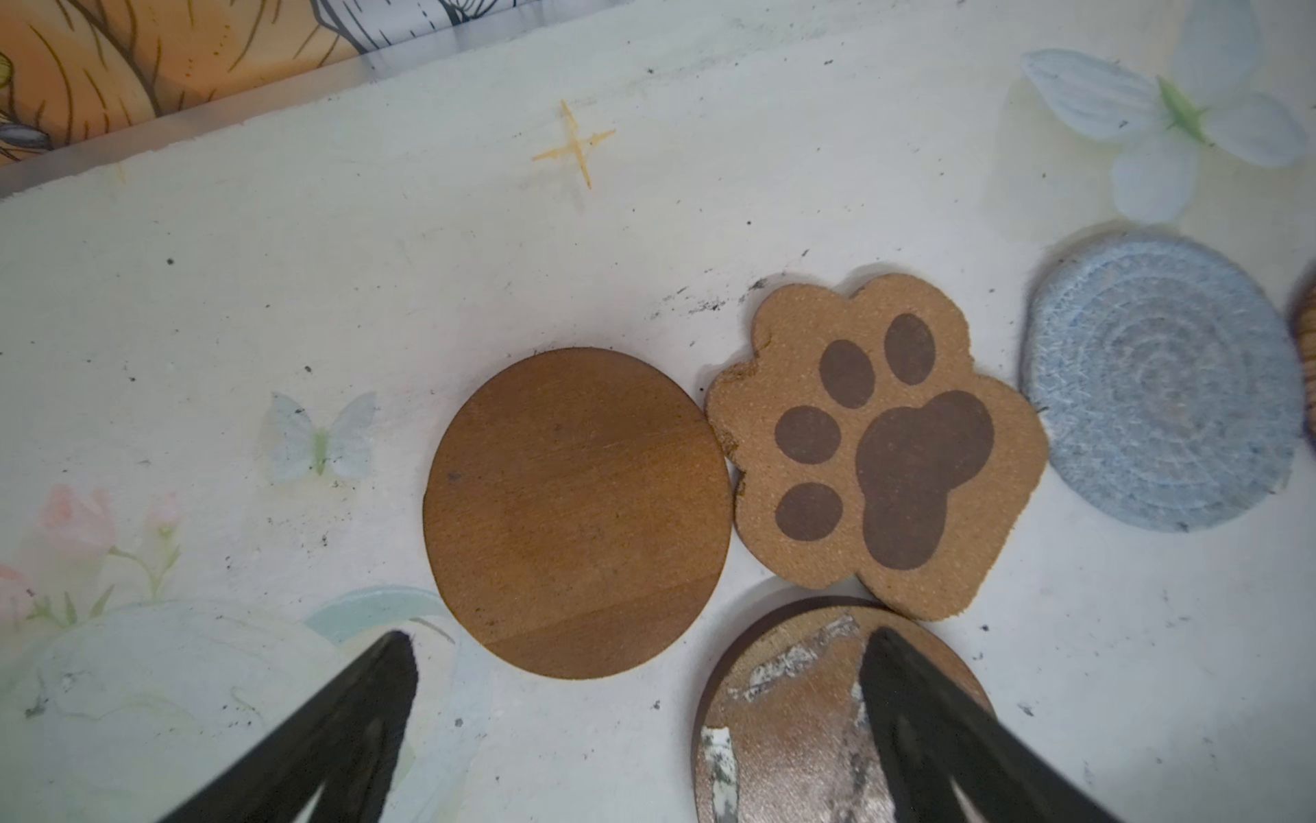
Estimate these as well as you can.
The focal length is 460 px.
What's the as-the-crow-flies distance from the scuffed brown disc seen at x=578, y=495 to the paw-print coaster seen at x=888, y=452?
11.7 cm
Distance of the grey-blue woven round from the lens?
17.8 cm
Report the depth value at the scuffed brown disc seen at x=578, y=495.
16.7 cm
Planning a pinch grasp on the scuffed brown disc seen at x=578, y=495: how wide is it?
11.0 cm
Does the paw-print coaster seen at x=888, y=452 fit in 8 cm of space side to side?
no
